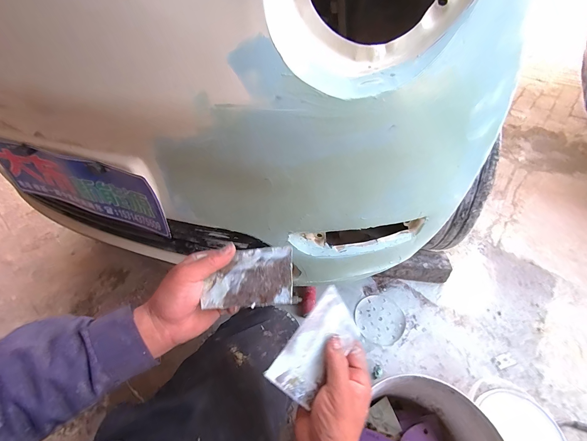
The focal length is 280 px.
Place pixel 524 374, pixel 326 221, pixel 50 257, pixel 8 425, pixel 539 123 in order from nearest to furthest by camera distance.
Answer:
pixel 8 425 → pixel 326 221 → pixel 524 374 → pixel 50 257 → pixel 539 123

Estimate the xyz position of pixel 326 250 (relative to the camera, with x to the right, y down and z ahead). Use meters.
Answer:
(0.062, 0.057, 0.538)

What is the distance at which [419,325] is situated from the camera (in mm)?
814

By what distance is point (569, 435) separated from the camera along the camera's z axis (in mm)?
638

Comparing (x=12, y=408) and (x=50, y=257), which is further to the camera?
(x=50, y=257)

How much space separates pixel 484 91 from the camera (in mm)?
410

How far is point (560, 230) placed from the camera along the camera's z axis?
1.071m

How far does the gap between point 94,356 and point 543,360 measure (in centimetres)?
99.5

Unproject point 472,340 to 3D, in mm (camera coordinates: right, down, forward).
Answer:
(493, 329, 780)

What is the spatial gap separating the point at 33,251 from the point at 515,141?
2.447m

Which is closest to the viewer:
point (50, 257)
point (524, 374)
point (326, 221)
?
point (326, 221)

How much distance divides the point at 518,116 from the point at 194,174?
2167 mm

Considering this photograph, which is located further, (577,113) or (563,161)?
(577,113)

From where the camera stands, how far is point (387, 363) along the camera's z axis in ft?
2.477

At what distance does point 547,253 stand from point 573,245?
13.9 cm

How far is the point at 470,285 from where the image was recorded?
2.901ft

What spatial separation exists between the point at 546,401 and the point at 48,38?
1.510 meters

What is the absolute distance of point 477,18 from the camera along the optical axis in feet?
1.168

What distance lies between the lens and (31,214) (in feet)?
4.271

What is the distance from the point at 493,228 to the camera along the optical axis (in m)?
1.048

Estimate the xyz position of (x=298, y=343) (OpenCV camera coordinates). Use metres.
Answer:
(0.006, 0.151, 0.347)

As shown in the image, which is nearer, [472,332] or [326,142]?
[326,142]

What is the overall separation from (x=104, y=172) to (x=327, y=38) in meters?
0.409
